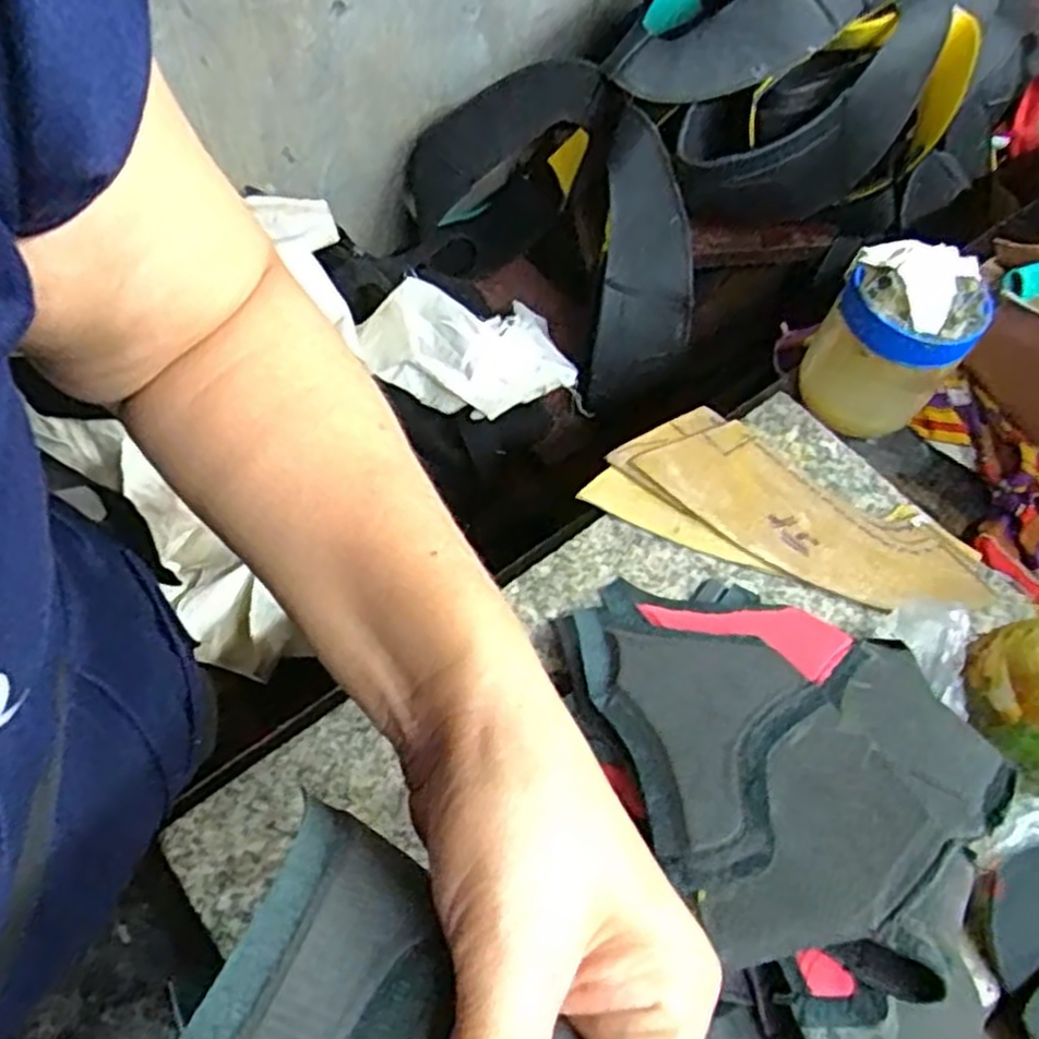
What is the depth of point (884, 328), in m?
0.438
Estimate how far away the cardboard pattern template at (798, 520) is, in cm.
45.1
